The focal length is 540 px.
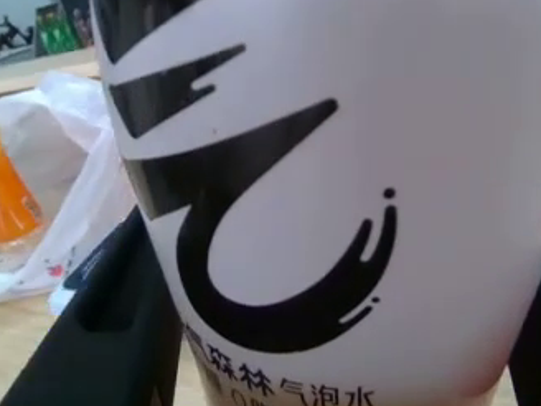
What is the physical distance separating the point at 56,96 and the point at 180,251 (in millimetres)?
629

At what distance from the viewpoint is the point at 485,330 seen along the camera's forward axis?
7.7cm

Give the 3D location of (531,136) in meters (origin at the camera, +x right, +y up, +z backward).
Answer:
(0.030, 0.008, -0.061)

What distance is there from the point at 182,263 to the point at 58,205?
2.424ft

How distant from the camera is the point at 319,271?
0.068m

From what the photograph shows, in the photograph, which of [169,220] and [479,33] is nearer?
[479,33]

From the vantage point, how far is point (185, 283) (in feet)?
0.259

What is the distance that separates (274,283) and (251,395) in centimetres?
2.4

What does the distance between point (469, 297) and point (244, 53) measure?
0.044 meters

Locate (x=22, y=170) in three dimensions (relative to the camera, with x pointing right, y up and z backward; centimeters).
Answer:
(-35.1, 4.6, -77.2)

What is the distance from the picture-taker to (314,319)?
0.072 metres

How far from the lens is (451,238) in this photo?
6.6cm

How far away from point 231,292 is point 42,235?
670mm

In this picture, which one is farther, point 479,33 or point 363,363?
point 363,363

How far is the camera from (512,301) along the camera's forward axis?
78 mm

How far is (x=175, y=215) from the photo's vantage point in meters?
0.073

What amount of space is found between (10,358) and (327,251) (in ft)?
1.647

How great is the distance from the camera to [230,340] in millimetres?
79

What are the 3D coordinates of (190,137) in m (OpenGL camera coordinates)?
(-0.010, 0.008, -0.065)

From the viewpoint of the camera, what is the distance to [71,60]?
77.0cm

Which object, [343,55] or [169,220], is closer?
[343,55]
